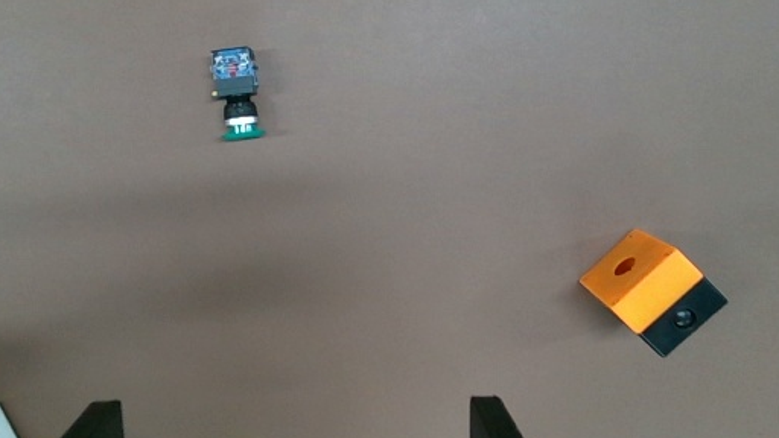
the orange cube how wide
(in mm)
roughly 96 millimeters

Depth to the orange cube, please. (in mm)
roughly 479 millimeters

